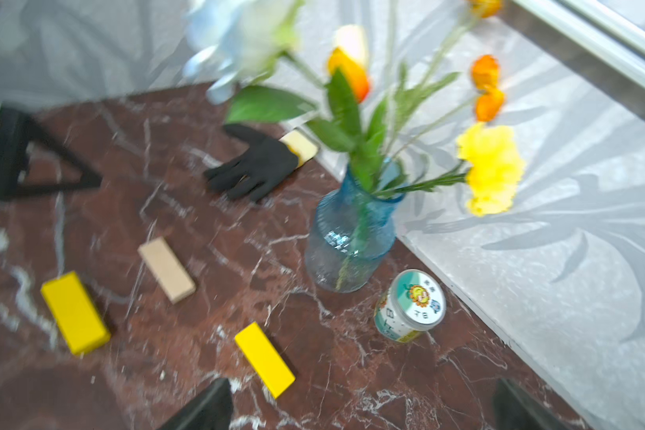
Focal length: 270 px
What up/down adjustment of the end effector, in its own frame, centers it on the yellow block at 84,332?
For the arm to point straight at the yellow block at 84,332, its up/down shift in the gripper frame is 5.3 inches down.

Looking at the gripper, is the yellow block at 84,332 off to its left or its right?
To reach the yellow block at 84,332, the hand has to go left.

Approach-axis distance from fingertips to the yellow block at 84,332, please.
The along-axis distance from the fingertips to the yellow block at 84,332 works out to 6.2 inches.

